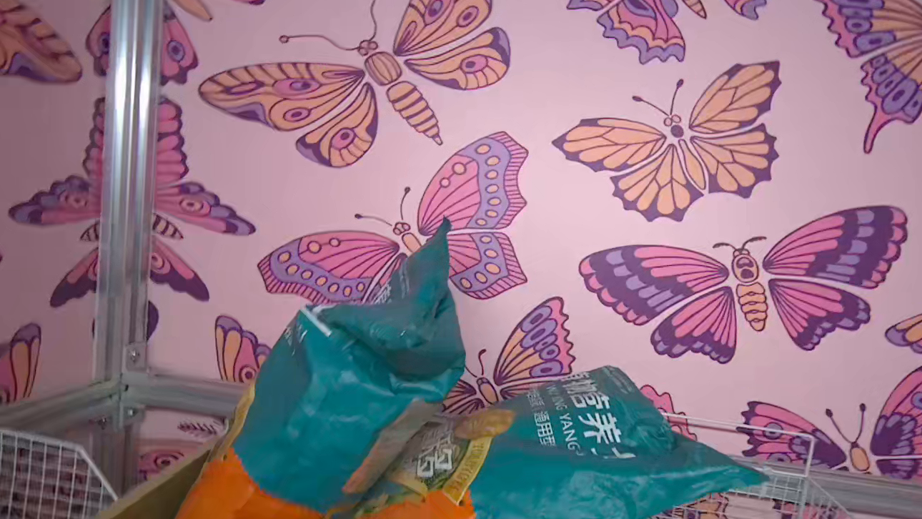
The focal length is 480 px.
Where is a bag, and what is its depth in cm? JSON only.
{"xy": [357, 376], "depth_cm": 29.4}
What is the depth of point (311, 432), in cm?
29.1
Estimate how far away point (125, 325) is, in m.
0.549
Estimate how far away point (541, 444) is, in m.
0.360
